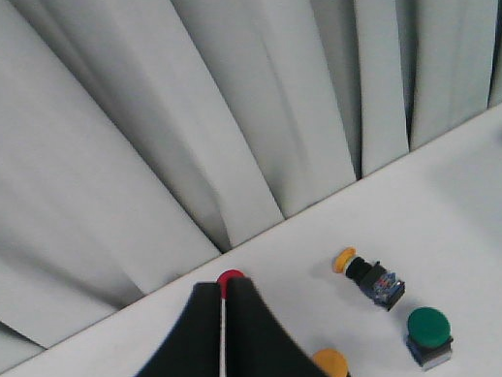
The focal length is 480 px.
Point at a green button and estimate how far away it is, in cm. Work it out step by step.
Pixel: (427, 325)
Endpoints: (428, 307), (428, 347)
Size in pixels = 347 - 307 = 40 px
Physical size ~ 3.8 cm
Depth = focal length * physical size / size in pixels = 480 * 3.8 / 40 = 45.6 cm
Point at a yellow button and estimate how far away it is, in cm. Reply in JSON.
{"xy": [330, 361], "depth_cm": 47.5}
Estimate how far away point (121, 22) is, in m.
0.391
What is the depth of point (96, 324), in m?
0.701
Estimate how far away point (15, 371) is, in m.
0.702
